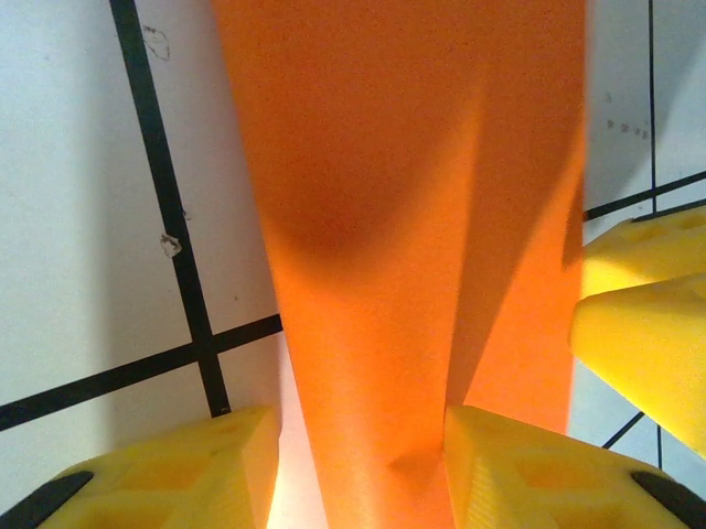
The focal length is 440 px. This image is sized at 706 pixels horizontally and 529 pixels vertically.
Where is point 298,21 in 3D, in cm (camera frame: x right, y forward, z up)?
(-1.0, 8.2, 4.7)

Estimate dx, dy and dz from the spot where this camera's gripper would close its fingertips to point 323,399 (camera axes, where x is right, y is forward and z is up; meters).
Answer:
(-0.008, 0.006, 0.004)

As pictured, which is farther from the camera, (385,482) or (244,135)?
(385,482)

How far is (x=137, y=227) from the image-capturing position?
76 mm

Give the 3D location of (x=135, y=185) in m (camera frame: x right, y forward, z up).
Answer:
(-0.038, 0.076, 0.014)

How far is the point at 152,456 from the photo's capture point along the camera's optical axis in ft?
0.229

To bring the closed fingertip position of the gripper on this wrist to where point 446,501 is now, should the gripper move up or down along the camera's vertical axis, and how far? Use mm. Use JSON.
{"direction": "down", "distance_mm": 33}

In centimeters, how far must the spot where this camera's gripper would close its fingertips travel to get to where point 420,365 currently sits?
2.6

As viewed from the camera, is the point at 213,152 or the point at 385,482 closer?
the point at 213,152

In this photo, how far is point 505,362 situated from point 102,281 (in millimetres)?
114

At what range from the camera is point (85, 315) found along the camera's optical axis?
0.239ft

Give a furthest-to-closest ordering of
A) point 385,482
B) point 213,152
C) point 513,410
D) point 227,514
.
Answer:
point 513,410 → point 385,482 → point 213,152 → point 227,514

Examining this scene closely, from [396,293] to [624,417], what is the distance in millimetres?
154

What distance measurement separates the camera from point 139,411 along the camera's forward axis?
7.9 centimetres

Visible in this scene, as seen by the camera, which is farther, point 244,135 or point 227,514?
point 244,135

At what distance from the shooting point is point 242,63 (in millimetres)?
81

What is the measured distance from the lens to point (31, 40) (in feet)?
0.217

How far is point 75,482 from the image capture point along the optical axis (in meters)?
0.062

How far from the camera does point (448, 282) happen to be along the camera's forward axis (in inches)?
4.53

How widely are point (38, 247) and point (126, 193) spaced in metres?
0.016

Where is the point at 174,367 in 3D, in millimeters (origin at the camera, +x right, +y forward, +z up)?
(-33, 82, -19)

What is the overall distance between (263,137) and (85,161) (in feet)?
0.102

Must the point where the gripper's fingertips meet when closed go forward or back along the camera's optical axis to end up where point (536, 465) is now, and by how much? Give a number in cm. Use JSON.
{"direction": "back", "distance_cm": 2.2}

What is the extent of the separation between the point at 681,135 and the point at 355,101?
19.0cm

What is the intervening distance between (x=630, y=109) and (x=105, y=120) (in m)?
0.187

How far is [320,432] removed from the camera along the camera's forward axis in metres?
0.101

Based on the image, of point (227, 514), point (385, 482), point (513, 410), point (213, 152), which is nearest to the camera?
point (227, 514)
